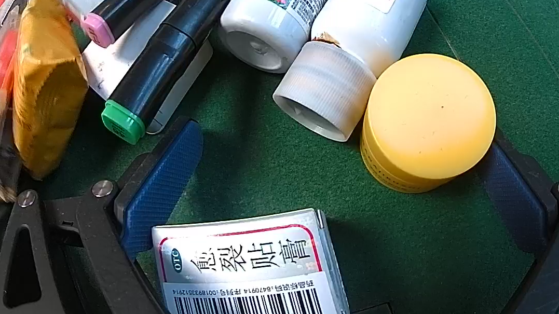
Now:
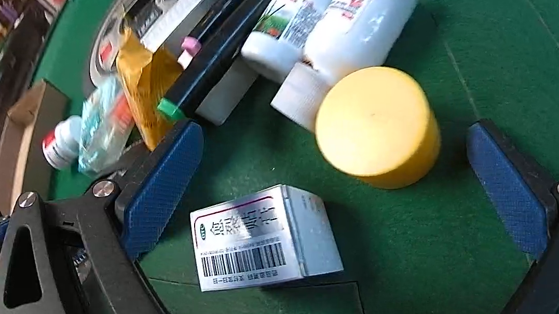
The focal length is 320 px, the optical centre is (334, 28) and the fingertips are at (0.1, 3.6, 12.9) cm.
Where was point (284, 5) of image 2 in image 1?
out of view
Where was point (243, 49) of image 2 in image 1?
[225, 15]
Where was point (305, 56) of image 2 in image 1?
[324, 35]
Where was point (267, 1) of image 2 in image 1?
out of view
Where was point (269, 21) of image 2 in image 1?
out of view
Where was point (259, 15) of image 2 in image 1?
out of view
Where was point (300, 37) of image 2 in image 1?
[308, 10]
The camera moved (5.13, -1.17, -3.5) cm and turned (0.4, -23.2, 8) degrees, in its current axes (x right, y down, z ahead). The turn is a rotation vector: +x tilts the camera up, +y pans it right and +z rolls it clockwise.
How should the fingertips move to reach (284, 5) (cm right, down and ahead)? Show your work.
In image 1: out of view, so can't triangulate
Depth ≈ 15.5 cm
Right of the camera = (x − centre x) × depth ÷ focal length = (284 − 334) × 15.5 ÷ 320 = -2.4 cm
Down from the camera = (y − centre y) × depth ÷ focal length = (5 − 28) × 15.5 ÷ 320 = -1.1 cm
From the fingertips = (right, down, depth) − fingertips = (-2.4, -1.1, 15.5) − (0.1, 3.6, 12.9) = (-2.5, -4.7, 2.6) cm
Between the fingers? no
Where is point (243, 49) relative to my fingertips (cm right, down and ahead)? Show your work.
In image 1: (225, 15)
Lens distortion: small
Corrected for the turn = (225, 15) rotated by (-0.4, 23.2, -8) degrees = (358, 24)
Parallax in x = 358 − 243 = 115 px
Pixels from centre = 358 − 334 = 24 px
Depth = (focal length × move right − pixels from centre × move ahead) ÷ parallax = (320 × 5.13 − 24 × (-3.5)) ÷ 115 = (1641.6 − (-84)) ÷ 115 = 1725.6 ÷ 115 = 15.0 cm
Right of the camera = (x − centre x) × depth ÷ focal length = (243 − 334) × 15.0 ÷ 320 = -4.3 cm
Down from the camera = (y − centre y) × depth ÷ focal length = (49 − 28) × 15.0 ÷ 320 = 1.0 cm
From the fingertips = (right, down, depth) − fingertips = (-4.3, 1.0, 15.0) − (0.1, 3.6, 12.9) = (-4.4, -2.6, 2.1) cm
Between the fingers? no
